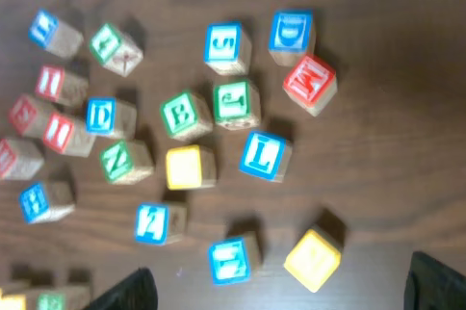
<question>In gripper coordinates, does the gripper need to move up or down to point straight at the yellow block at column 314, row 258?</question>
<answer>down</answer>
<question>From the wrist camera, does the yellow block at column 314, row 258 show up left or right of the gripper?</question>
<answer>right</answer>
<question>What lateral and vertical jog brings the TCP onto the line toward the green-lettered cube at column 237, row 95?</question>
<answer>left 2.8 centimeters; up 2.3 centimeters</answer>
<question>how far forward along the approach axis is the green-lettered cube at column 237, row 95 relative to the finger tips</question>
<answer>around 17.9 centimeters</answer>
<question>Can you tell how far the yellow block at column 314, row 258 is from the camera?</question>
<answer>around 22.5 centimeters</answer>
